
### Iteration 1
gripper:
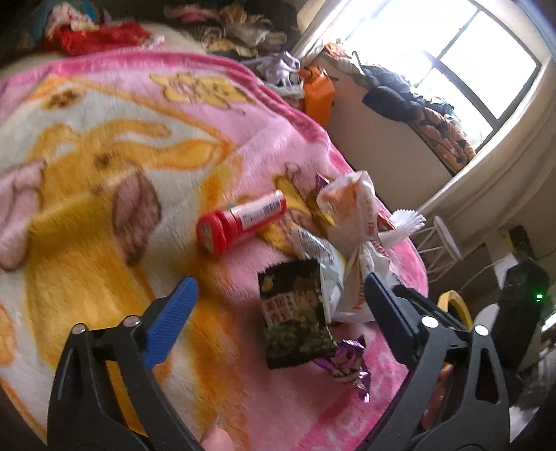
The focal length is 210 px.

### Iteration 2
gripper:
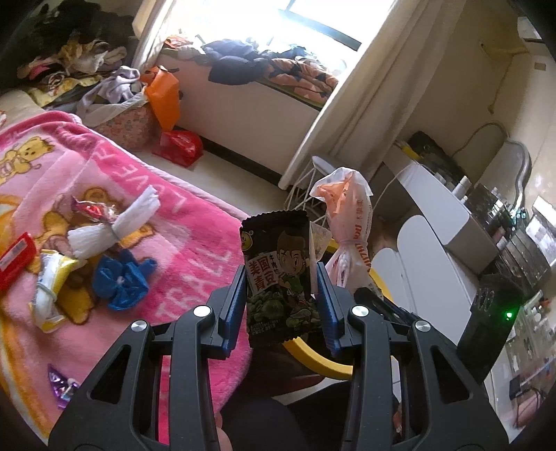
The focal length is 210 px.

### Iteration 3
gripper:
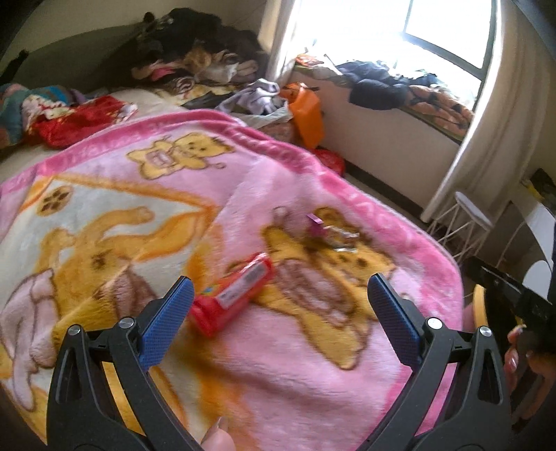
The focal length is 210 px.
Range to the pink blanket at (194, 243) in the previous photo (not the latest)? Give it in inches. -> From the look of it, the pink blanket at (194, 243) in the previous photo (not the latest) is 11.8 in from the camera.
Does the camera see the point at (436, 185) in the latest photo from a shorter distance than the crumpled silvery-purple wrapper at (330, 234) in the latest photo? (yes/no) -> No.
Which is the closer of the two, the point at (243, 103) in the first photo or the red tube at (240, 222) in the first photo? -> The nearer to the camera, of the point at (243, 103) in the first photo and the red tube at (240, 222) in the first photo, is the red tube at (240, 222) in the first photo.
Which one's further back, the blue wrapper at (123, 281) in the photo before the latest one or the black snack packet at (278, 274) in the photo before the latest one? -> Between the blue wrapper at (123, 281) in the photo before the latest one and the black snack packet at (278, 274) in the photo before the latest one, the one lying at greater depth is the blue wrapper.
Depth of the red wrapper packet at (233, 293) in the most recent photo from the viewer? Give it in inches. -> The red wrapper packet at (233, 293) in the most recent photo has a depth from the camera of 6.2 in.
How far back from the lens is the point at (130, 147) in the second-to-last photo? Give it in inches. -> The point at (130, 147) in the second-to-last photo has a depth from the camera of 43.2 in.
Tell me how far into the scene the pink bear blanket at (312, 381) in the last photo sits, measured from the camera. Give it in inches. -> The estimated depth of the pink bear blanket at (312, 381) in the last photo from the camera is 5.5 in.
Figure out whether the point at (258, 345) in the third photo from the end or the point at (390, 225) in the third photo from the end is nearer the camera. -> Between the point at (258, 345) in the third photo from the end and the point at (390, 225) in the third photo from the end, the nearer to the camera turns out to be the point at (258, 345) in the third photo from the end.
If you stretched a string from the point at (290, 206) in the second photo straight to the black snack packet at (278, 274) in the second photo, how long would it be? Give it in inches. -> In the real scene, the point at (290, 206) in the second photo and the black snack packet at (278, 274) in the second photo are separated by 49.6 in, point to point.
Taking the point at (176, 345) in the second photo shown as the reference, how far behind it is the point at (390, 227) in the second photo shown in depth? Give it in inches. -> The camera's distance to the point at (390, 227) in the second photo shown is greater than its distance to the point at (176, 345) in the second photo shown by 45.5 in.
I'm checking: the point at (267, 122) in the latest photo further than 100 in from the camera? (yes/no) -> No.
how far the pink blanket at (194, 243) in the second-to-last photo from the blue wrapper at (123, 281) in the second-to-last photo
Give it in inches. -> The vector from the pink blanket at (194, 243) in the second-to-last photo to the blue wrapper at (123, 281) in the second-to-last photo has a length of 5.1 in.
